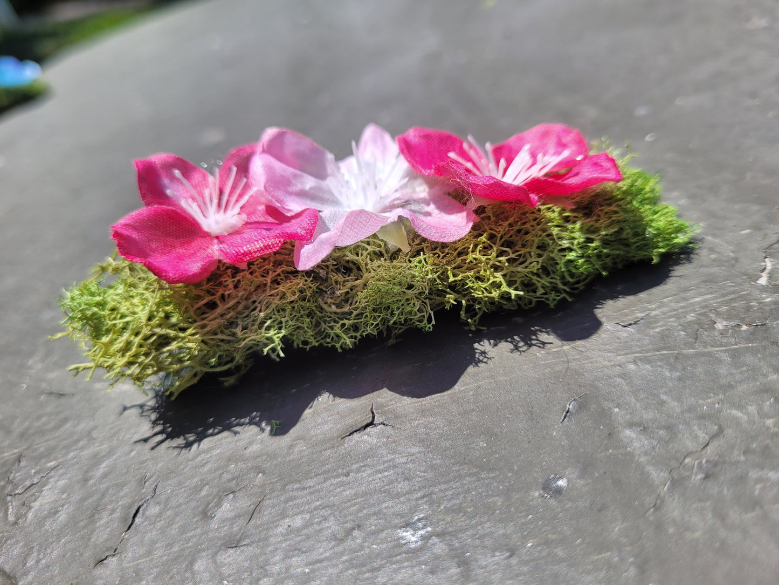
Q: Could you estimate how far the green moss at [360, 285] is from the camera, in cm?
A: 11.1 centimeters
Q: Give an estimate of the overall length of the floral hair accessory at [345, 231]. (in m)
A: 0.089 meters
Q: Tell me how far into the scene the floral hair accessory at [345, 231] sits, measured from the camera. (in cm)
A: 10.8 centimeters
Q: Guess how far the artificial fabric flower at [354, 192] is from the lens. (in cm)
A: 11.7 centimeters
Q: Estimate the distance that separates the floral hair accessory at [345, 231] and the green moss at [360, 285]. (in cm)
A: 0.8 centimeters
